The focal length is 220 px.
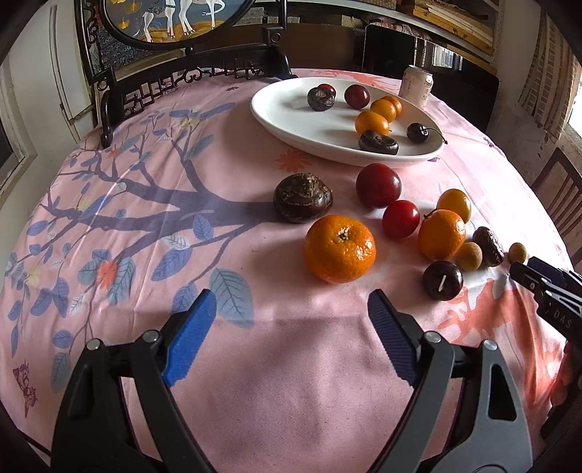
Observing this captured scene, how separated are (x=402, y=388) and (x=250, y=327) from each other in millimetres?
102

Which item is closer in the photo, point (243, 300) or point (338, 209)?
point (243, 300)

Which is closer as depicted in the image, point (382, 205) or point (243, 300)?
point (243, 300)

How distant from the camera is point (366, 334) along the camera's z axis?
0.398 ft

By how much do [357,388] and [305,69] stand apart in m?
0.652

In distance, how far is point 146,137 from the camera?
26.1 centimetres

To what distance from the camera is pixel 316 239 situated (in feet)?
0.424

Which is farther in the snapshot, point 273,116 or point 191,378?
point 273,116

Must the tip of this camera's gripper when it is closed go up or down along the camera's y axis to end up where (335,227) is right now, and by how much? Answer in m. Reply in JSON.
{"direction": "up", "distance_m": 0.037}

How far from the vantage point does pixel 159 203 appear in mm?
181

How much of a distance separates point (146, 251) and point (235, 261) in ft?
0.252

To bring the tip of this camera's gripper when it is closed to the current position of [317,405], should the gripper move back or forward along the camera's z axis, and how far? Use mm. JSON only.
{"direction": "back", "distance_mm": 36}

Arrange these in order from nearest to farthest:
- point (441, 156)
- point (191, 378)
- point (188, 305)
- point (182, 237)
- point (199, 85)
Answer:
point (191, 378) → point (188, 305) → point (182, 237) → point (441, 156) → point (199, 85)

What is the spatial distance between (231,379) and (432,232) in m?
0.161

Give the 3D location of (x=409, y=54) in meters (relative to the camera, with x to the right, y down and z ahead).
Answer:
(1.312, -1.961, 1.646)

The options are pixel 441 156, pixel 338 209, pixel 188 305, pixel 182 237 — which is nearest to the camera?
pixel 188 305

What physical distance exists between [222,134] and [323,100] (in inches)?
5.80

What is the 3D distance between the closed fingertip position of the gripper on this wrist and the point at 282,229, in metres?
0.051

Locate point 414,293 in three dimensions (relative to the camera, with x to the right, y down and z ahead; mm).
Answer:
(87, 44, 137)

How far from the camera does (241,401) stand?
9.5 cm

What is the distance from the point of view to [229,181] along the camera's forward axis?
0.641ft

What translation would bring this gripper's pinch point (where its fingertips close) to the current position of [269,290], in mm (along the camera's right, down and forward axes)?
(-13, 3, 8)

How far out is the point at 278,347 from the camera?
4.59 inches

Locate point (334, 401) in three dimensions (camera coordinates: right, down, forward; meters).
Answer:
(0.024, 0.094, 0.096)

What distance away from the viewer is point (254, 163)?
0.211 meters

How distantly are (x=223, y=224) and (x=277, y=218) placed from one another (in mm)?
42

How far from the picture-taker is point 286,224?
169 millimetres
